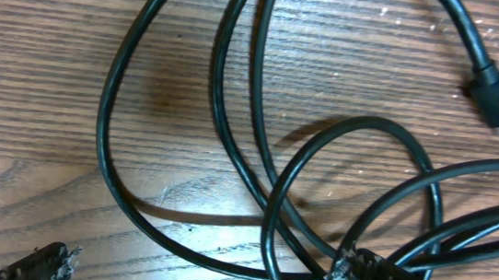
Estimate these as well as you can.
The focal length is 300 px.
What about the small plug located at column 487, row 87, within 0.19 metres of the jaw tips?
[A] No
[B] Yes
B
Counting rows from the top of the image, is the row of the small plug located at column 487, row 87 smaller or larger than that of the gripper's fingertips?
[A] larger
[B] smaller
B
